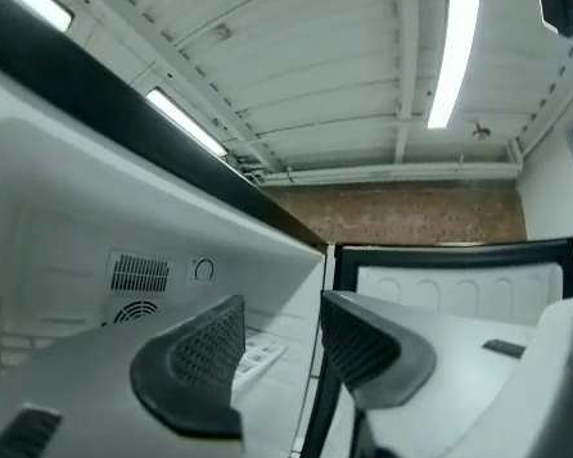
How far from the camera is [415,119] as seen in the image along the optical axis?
5.705 feet

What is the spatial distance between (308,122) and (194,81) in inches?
55.36

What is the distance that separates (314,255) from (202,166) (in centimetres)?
24.3

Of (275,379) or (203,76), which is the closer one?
(275,379)

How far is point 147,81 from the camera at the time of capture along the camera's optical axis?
153.9 centimetres

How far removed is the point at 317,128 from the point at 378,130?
0.778 m

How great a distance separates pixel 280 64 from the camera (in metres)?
1.393

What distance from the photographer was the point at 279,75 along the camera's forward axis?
1515 millimetres

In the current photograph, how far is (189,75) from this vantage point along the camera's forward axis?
55.53 inches

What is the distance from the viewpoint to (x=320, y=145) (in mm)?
2627

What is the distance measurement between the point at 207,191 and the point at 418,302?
31.9 centimetres

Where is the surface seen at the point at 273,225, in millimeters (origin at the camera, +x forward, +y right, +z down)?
(149, -10, -3)

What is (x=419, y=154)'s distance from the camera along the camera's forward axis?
2.327m

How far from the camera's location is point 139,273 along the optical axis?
234 mm

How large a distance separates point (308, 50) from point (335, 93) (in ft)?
1.811

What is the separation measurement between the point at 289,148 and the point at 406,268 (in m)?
2.830

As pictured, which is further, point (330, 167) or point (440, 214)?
point (330, 167)

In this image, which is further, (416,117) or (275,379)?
(416,117)

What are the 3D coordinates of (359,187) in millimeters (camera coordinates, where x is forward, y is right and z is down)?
(2837, 1121, -613)

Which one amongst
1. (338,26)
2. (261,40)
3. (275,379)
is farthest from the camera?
(261,40)

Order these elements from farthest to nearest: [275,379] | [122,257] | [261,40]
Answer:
[261,40] → [275,379] → [122,257]

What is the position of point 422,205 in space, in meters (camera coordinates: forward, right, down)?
(2.410, 1.903, -0.273)

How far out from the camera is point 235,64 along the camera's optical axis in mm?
1411
